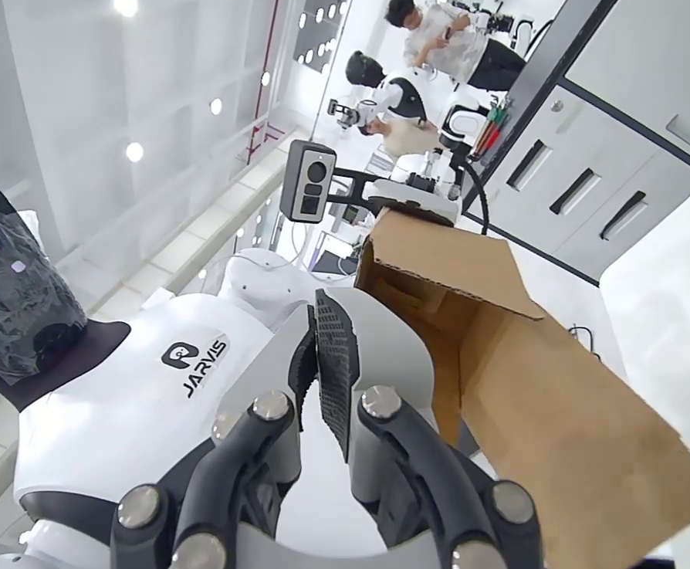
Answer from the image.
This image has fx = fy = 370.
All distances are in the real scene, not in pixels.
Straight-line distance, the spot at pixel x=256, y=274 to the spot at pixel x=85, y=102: 4832 mm.
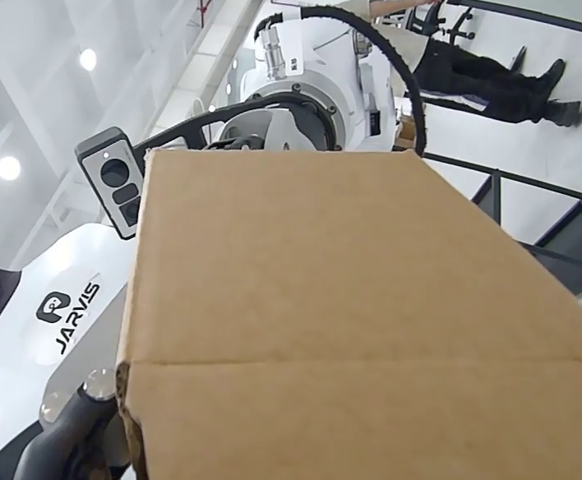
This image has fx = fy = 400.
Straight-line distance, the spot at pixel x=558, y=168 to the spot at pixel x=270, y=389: 2450 mm.
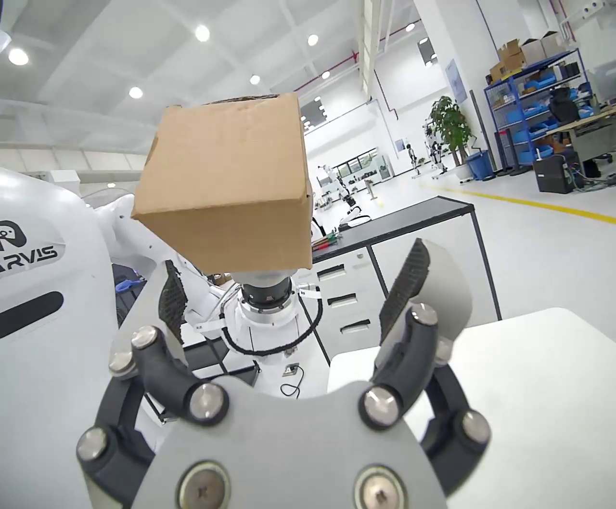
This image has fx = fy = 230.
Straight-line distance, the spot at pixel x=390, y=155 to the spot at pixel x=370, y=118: 1141 mm.
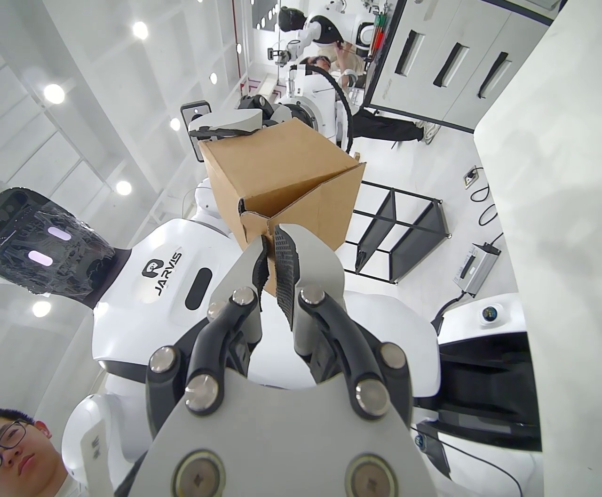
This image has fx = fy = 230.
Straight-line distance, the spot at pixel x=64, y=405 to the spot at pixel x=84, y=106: 5012 mm.
